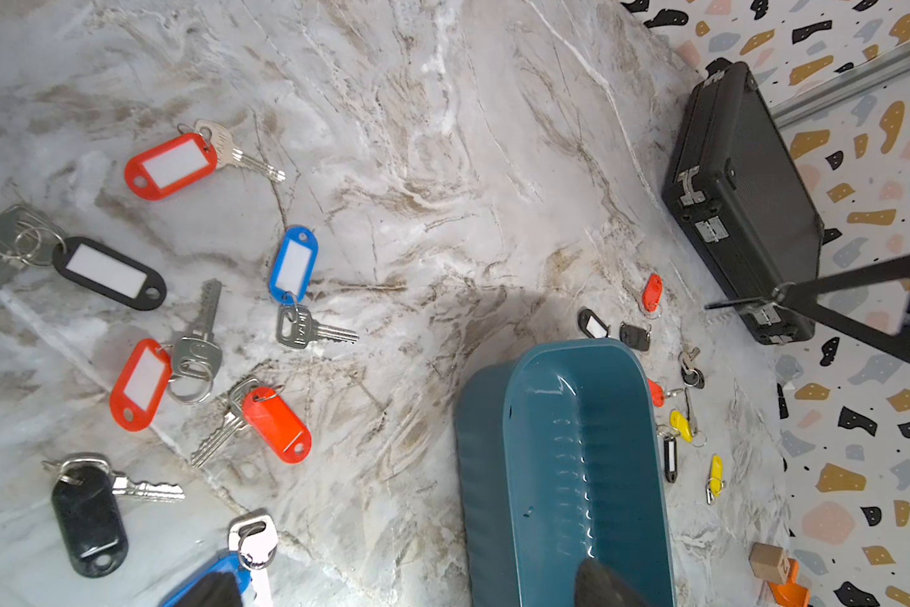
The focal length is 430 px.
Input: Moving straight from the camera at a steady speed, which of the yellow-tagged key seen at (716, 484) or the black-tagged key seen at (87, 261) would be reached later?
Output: the yellow-tagged key
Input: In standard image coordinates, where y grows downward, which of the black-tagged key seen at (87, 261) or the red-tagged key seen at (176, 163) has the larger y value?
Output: the black-tagged key
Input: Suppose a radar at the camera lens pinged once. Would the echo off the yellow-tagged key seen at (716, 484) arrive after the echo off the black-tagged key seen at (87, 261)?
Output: yes
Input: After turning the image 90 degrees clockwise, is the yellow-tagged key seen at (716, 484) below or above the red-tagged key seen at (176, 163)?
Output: below
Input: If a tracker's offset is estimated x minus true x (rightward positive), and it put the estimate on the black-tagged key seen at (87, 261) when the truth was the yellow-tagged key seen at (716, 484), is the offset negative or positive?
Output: negative
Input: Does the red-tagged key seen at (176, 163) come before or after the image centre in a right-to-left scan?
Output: after
